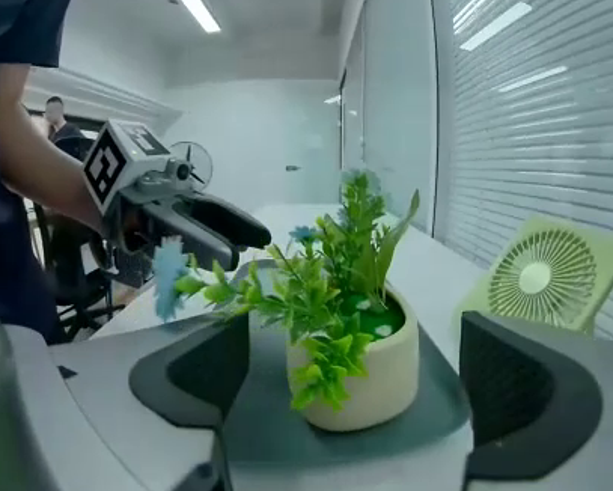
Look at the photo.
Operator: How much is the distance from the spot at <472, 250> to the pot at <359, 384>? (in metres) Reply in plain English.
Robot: I'd say 0.50 m.
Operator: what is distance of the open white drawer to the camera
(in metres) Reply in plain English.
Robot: I can't answer that: there isn't an open white drawer in the photo.
